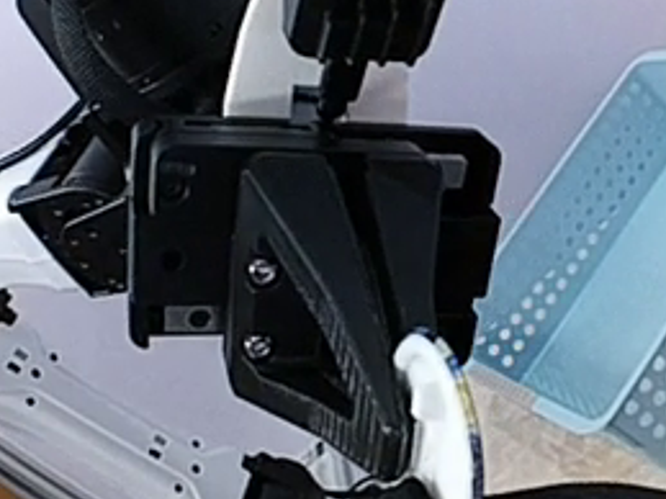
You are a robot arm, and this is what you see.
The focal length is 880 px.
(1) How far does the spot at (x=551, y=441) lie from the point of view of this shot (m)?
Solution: 0.604
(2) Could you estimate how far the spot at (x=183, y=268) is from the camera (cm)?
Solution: 22.9
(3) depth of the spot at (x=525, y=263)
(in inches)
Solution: 26.0
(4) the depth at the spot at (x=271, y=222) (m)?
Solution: 0.199
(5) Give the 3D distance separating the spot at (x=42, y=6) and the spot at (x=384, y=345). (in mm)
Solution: 177
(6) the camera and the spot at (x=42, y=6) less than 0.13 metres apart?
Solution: No
